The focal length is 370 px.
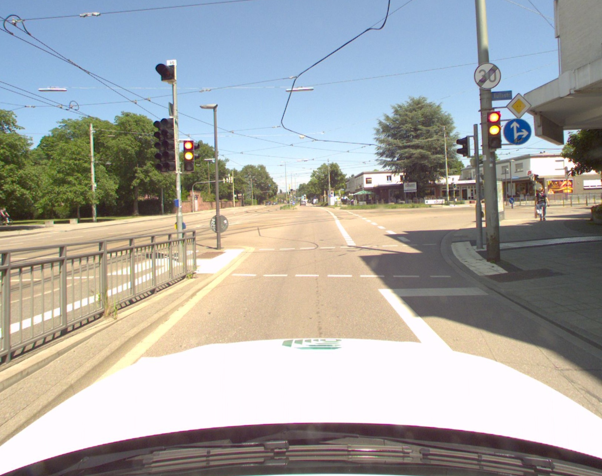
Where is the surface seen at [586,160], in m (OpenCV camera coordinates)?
(11.33, -3.04, 14.09)

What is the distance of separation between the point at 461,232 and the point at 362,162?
25092 mm

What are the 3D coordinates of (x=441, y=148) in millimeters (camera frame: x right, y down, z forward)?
(22533, -14243, 57205)

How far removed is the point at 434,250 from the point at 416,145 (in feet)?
176

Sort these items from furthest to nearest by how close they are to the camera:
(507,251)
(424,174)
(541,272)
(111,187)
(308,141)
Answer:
(424,174) > (111,187) > (308,141) > (507,251) > (541,272)

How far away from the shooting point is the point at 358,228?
18.5m

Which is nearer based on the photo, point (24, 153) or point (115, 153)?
point (24, 153)

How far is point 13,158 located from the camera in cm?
2770

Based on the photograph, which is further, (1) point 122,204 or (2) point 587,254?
(1) point 122,204

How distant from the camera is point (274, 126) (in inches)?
775

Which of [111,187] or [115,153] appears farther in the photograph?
[115,153]

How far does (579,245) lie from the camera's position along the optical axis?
9.08 m

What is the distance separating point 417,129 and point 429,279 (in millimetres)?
58518

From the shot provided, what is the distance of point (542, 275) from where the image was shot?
6728mm

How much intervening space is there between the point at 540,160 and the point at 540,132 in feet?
178

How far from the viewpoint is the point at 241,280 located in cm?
739

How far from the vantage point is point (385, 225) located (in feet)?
66.0

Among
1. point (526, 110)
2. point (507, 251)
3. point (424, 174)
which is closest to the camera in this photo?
point (526, 110)

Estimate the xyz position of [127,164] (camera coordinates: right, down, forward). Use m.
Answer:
(-23.17, -9.72, 48.53)

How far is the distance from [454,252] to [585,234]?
15.2 feet

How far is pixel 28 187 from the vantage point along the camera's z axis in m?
28.2

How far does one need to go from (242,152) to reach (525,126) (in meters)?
22.3

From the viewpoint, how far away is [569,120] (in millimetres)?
9393
